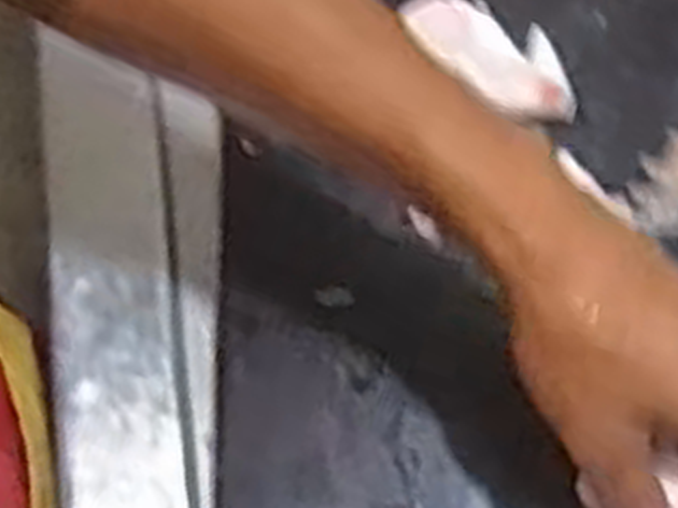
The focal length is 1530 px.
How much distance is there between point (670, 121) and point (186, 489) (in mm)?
254

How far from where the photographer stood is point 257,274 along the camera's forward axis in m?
0.628

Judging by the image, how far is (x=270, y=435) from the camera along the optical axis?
2.022ft

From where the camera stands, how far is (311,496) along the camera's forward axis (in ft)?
1.995

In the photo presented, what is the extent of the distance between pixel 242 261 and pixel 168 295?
1.29 inches

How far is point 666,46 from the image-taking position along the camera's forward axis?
0.656 meters

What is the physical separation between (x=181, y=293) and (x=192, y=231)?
0.027m

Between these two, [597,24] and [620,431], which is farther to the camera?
[597,24]

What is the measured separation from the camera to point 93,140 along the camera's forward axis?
0.648 metres

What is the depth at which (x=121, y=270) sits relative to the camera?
0.632m

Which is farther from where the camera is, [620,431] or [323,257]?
[323,257]

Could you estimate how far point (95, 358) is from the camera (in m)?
0.622

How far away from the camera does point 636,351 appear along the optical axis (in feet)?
1.540

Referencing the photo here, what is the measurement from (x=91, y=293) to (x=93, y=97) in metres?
0.084

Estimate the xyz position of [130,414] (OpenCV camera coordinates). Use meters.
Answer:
(-0.083, 0.064, 0.619)

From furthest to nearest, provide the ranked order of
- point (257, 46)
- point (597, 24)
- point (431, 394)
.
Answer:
point (597, 24), point (431, 394), point (257, 46)

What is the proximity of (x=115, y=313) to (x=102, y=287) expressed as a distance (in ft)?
0.040

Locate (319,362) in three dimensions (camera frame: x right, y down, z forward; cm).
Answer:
(-0.7, 4.3, 61.2)

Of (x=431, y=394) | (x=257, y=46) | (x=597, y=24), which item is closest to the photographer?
(x=257, y=46)

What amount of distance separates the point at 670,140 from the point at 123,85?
23.2 centimetres

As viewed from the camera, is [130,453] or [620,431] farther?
[130,453]

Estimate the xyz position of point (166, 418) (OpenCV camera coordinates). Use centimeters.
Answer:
(-6.8, 6.6, 62.1)

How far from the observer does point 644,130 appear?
0.646 metres
